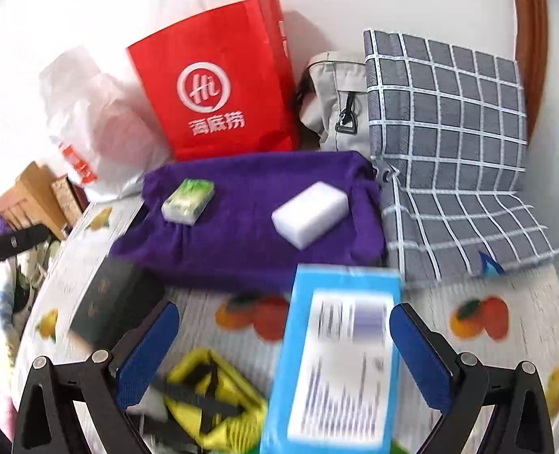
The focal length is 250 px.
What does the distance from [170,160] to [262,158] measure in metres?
0.21

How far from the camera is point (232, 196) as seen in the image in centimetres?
37.1

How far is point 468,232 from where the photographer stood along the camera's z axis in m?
0.23

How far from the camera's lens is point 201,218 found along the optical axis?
350 mm

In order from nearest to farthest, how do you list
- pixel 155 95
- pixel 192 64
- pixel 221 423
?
pixel 221 423 < pixel 192 64 < pixel 155 95

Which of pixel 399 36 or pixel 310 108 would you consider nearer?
pixel 399 36

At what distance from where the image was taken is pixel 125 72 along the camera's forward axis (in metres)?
0.39

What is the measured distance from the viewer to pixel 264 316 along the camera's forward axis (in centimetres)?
24.4

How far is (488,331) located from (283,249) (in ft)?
0.83

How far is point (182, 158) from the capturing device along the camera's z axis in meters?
0.44

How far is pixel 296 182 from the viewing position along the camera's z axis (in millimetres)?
358

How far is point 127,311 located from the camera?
0.22 meters

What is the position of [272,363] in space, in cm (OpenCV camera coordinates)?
(-0.7, 12.8, 21.1)

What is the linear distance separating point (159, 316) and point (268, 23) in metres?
0.35

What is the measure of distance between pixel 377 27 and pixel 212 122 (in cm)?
33.1

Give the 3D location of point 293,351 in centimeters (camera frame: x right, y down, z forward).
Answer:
(1.0, 8.8, 16.2)

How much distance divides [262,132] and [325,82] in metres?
0.12

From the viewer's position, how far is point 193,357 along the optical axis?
7.97 inches

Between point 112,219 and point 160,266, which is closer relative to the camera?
point 160,266

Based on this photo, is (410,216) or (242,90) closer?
(410,216)

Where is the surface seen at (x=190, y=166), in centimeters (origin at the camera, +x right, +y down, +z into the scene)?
(-15.2, -10.3, 40.1)

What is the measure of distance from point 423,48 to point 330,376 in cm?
36.6

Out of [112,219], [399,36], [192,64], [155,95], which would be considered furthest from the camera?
[112,219]
